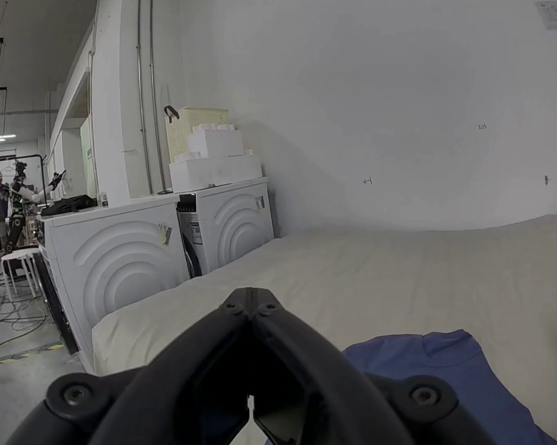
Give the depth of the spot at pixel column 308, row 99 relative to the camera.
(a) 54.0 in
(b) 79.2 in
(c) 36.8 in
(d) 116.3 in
(a) 54.0 in

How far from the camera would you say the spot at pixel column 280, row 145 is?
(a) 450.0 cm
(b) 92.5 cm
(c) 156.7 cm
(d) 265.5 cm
(c) 156.7 cm

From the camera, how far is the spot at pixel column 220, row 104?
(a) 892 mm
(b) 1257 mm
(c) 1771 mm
(c) 1771 mm

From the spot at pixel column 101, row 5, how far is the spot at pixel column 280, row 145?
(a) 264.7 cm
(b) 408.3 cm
(a) 264.7 cm

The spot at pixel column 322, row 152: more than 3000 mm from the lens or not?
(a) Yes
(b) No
(b) No

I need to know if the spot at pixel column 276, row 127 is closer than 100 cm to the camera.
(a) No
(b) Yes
(a) No

